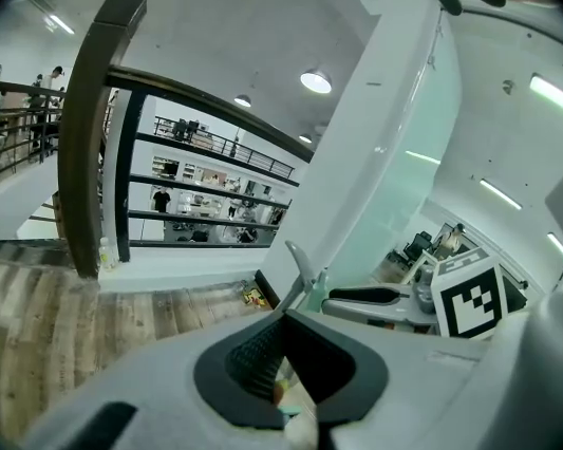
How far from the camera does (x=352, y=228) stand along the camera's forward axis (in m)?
0.722

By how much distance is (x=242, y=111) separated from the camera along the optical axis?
0.647 metres

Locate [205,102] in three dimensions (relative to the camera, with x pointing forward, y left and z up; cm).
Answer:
(53.7, 31.1, 51.0)

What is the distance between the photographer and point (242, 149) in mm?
6165

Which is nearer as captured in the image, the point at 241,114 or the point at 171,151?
the point at 241,114

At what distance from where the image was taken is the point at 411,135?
1.982 ft

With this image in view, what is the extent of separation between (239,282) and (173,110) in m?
5.818

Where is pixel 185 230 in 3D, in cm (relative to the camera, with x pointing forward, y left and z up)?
(478.1, 316.8, -16.5)

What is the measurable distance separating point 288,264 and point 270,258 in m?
0.177

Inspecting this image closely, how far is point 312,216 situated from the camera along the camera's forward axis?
33.60 inches

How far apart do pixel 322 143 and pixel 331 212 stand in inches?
16.02

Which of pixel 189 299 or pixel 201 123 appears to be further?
pixel 201 123

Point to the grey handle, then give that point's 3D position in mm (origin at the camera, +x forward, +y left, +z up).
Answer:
[301, 268], at (241, -32, -68)

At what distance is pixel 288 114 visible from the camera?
5120 mm

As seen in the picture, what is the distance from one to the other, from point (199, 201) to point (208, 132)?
8.783ft

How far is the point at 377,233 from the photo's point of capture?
929 millimetres

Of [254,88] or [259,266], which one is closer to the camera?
[259,266]

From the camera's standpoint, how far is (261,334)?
0.077 meters
